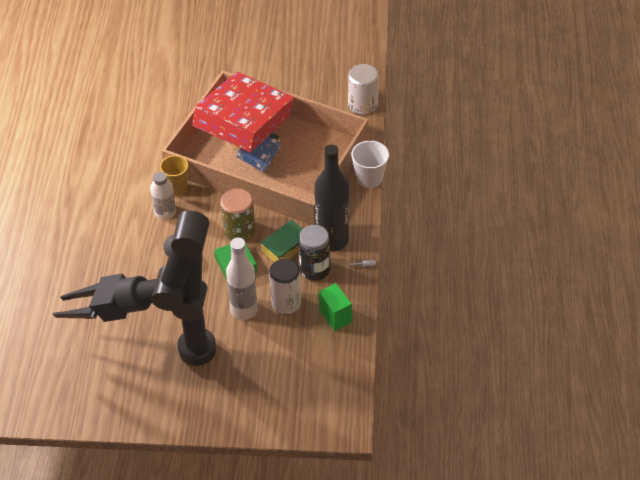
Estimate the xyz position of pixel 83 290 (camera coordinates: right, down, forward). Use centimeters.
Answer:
(-49.5, 10.6, 275.5)

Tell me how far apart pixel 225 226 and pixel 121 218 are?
0.856 feet

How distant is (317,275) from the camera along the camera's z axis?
115.41 inches

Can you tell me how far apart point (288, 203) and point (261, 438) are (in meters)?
0.596

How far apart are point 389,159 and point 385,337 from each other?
0.700 metres

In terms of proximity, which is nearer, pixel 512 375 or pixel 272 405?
pixel 272 405

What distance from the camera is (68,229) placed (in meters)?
3.056

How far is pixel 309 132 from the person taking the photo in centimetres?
323.6

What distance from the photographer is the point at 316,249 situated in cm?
286.3

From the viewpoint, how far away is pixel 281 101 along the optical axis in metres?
3.150

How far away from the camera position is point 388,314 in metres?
3.874

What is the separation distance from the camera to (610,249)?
4.016 m

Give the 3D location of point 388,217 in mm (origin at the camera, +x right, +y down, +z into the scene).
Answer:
(214, -70, 4108)

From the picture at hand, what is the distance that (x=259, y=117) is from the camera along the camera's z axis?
10.096 ft

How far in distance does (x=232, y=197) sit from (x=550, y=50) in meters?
1.976

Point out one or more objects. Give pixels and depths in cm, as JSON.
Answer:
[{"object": "cup", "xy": [369, 163], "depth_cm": 314.5}, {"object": "bottle", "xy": [241, 282], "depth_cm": 278.1}]

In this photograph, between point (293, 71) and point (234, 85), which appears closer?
point (234, 85)

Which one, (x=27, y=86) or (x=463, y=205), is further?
(x=463, y=205)
